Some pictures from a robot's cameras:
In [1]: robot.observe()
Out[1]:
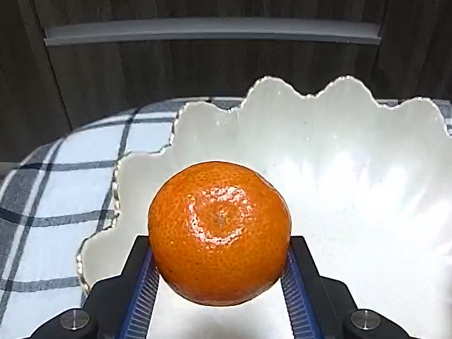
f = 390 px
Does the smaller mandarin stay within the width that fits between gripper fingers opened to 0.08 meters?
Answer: yep
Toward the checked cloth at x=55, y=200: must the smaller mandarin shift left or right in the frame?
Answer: left
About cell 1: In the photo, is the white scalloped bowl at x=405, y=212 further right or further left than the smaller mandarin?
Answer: right
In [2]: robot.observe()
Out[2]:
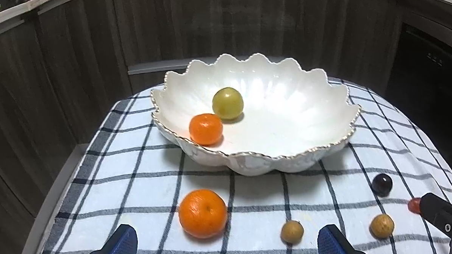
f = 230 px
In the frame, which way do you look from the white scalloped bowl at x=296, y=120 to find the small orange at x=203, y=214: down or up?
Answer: down
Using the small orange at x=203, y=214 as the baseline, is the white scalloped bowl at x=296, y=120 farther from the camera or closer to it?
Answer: farther
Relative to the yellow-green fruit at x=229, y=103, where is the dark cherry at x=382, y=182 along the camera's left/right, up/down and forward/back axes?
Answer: right by 0.183 meters / down by 0.107 meters / back by 0.090 meters
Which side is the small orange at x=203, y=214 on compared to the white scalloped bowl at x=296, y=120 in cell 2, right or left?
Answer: left
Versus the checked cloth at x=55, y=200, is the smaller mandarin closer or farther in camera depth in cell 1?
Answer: closer
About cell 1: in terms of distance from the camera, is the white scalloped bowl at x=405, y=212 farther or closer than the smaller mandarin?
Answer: farther
